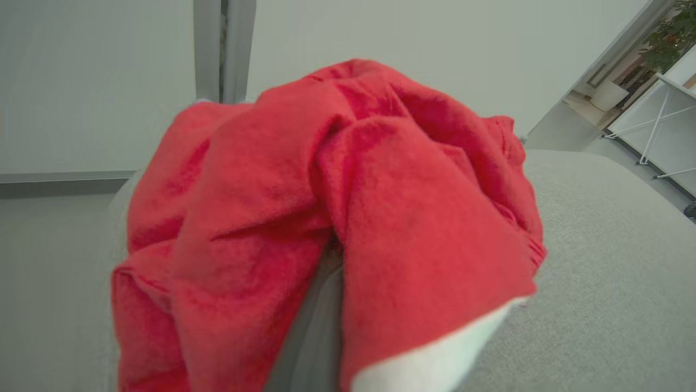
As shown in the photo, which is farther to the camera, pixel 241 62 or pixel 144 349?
pixel 241 62

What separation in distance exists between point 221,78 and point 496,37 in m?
0.562

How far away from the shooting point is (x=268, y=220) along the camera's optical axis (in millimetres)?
79

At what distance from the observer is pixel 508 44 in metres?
0.589

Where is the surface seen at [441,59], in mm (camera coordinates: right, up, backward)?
(195, 285, -556)

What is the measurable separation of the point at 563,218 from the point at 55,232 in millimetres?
767

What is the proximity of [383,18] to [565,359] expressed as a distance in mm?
504

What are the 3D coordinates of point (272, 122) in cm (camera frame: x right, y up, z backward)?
(-2.3, 2.2, -8.2)

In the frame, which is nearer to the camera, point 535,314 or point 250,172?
point 250,172

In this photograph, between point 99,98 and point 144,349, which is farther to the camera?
point 99,98

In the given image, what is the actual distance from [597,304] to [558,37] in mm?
691

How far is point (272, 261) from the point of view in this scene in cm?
8.2

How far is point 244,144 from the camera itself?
0.270ft

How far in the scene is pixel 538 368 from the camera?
166 millimetres

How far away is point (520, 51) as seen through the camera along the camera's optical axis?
62.0 cm

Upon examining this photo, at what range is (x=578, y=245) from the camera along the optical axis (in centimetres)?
28.0

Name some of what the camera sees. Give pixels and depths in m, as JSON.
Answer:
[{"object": "seat", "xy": [597, 245], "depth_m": 0.294}]

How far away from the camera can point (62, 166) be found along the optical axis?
41.9 cm
